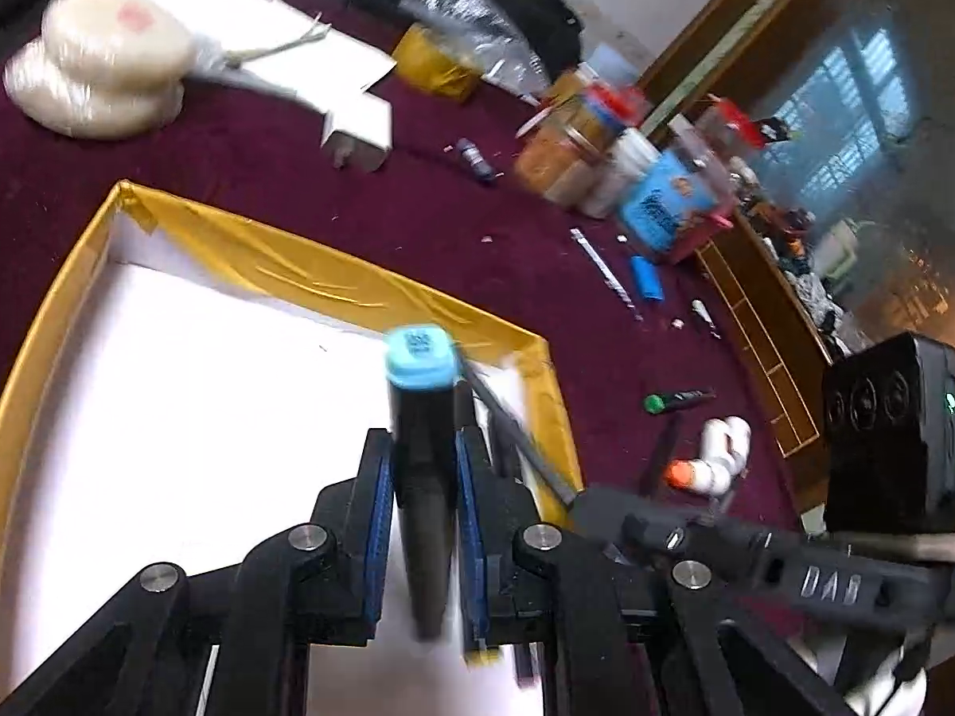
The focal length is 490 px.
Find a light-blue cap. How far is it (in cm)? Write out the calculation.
Pixel: (419, 360)
Endpoints: (383, 360), (459, 356)
Apparent size = sqrt((459 - 383)^2 + (360 - 356)^2) = 76 px
Physical size ≈ 1.5 cm
Depth = focal length * physical size / apparent size = 490 * 1.5 / 76 = 9.7 cm
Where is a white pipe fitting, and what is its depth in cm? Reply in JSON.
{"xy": [726, 440], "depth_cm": 36.4}
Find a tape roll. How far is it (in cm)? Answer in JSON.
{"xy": [439, 62], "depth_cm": 49.7}
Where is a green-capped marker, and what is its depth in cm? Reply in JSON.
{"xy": [678, 402], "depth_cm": 39.1}
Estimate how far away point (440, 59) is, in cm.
49.6
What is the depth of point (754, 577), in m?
0.103
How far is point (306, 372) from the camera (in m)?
0.213
